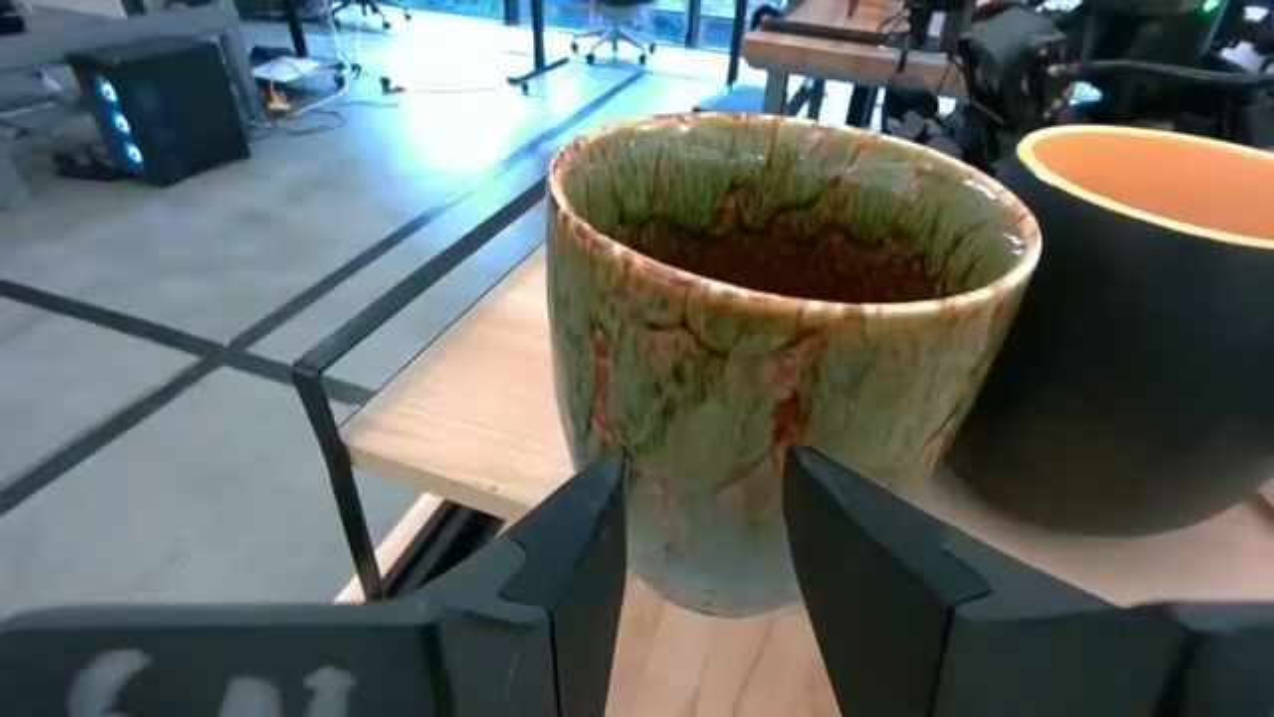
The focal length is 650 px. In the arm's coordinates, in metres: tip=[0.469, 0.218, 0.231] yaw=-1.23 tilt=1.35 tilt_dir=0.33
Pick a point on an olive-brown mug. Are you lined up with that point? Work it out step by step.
Olive-brown mug: pixel (787, 359)
Spot straight below the gripper: (703, 476)
Offset right in the picture ≈ 0.011 m
Offset up in the picture ≈ 0.001 m
Picture right, in the arm's axes = (cos(yaw), sin(yaw)) = (cos(-1.23), sin(-1.23)) = (0.334, -0.942)
Picture up, in the arm's axes = (-sin(yaw), cos(yaw)) = (0.942, 0.334)
Move = offset right * picture right + offset up * picture up = 0.011 * (0.334, -0.942) + 0.001 * (0.942, 0.334) = (0.005, -0.010) m
New position = tip + move = (0.469, 0.218) + (0.005, -0.010) = (0.474, 0.208) m
Distance to move = sqrt(0.005^2 + (-0.010)^2) = 0.011 m
Lined up (within 0.02 m)? 0.011 < 0.02, so yes
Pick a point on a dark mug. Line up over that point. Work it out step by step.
Dark mug: pixel (1145, 339)
Spot straight below the gripper: (703, 476)
Offset right in the picture ≈ 0.108 m
Offset up in the picture ≈ 0.047 m
Picture right, in the arm's axes = (cos(yaw), sin(yaw)) = (cos(-1.23), sin(-1.23)) = (0.334, -0.942)
Picture up, in the arm's axes = (-sin(yaw), cos(yaw)) = (0.942, 0.334)
Move = offset right * picture right + offset up * picture up = 0.108 * (0.334, -0.942) + 0.047 * (0.942, 0.334) = (0.080, -0.086) m
New position = tip + move = (0.469, 0.218) + (0.080, -0.086) = (0.549, 0.132) m
Distance to move = sqrt(0.080^2 + (-0.086)^2) = 0.117 m
Lined up to begin with (within 0.02 m)? 0.117 >= 0.02, so no
